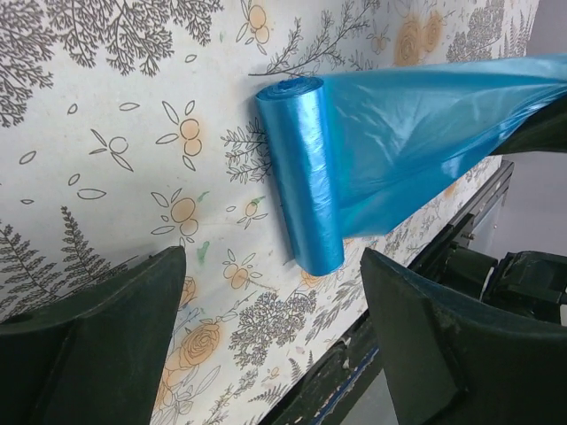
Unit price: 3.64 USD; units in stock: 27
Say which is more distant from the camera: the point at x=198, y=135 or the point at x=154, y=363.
the point at x=198, y=135

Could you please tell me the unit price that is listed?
The listed unit price is 3.64 USD.

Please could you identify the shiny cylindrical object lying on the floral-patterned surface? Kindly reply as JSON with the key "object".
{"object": "roll of blue plastic film"}

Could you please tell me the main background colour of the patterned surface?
Off-white

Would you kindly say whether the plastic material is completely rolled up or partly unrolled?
It is partly unrolled, with a loose sheet stretching away from the rolled part.

